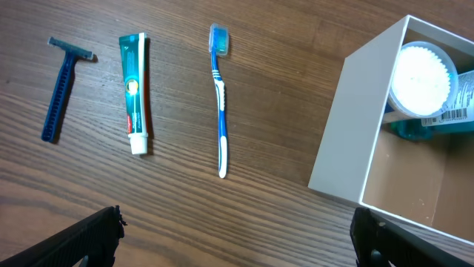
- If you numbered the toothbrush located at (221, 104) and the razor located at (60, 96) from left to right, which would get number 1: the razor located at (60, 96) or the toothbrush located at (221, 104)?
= the razor
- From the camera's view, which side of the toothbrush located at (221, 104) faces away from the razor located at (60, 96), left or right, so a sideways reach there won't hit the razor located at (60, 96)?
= right
